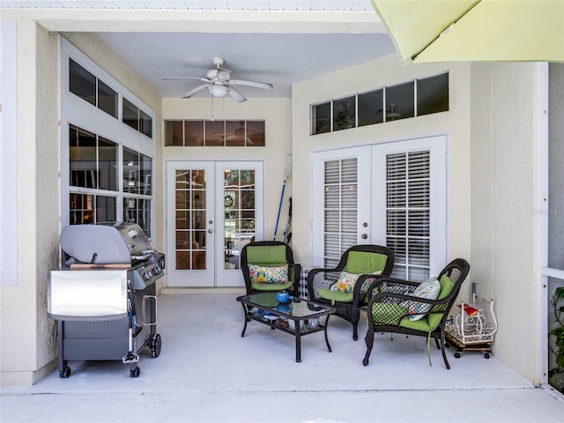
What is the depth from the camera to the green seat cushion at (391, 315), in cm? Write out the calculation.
Edge pixels: (371, 312), (407, 312)
Real size across the line of sight ≈ 31.3 cm
Size in pixels = 407 - 371 = 36 px
Focal length ≈ 380 px
Distance from the camera = focal length · real size / size in pixels = 380 · 31.3 / 36 = 330.4 cm
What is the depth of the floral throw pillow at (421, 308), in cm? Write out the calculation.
Edge pixels: (437, 278), (408, 318)
Real size across the line of sight ≈ 42.8 cm
Size in pixels = √((437 - 408)² + (318 - 278)²) = 49 px
Distance from the camera = focal length · real size / size in pixels = 380 · 42.8 / 49 = 331.9 cm
